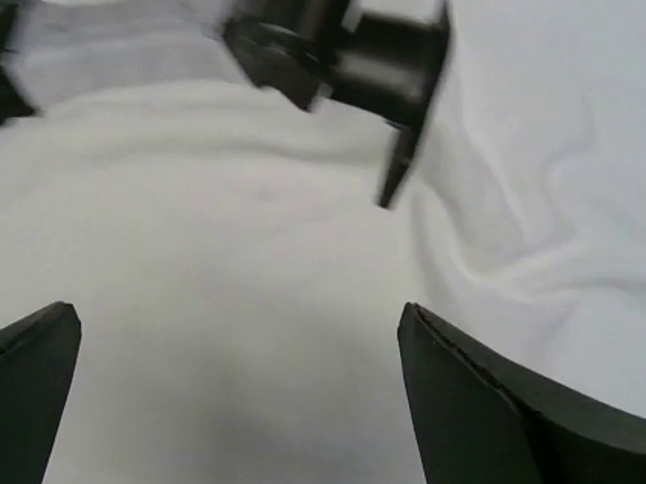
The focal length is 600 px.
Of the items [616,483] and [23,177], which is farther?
[23,177]

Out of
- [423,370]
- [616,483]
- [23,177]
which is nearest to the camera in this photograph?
[616,483]

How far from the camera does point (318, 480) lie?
26.0 cm

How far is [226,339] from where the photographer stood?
0.848 feet

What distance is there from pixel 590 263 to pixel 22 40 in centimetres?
26.6

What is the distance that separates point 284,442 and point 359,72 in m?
0.162

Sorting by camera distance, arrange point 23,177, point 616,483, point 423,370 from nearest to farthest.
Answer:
point 616,483
point 423,370
point 23,177

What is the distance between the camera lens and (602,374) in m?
0.265

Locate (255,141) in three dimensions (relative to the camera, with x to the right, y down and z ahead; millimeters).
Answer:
(-29, -44, 258)

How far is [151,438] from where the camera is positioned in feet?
0.845

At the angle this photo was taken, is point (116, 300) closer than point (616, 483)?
No

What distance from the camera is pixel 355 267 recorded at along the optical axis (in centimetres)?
26.0

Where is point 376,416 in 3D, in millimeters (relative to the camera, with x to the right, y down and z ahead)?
(23, 76, 261)

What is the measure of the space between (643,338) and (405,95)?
144 millimetres

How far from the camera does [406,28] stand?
253 mm

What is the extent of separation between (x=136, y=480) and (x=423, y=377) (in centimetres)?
18.0

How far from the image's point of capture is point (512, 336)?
0.263m

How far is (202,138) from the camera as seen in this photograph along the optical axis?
257 millimetres

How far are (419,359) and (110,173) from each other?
17.5 cm

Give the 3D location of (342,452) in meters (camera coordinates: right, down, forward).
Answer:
(0.008, 0.092, 0.261)

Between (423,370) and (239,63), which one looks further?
(239,63)

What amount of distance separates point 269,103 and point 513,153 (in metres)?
0.106

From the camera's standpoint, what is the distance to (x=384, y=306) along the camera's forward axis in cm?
26.1
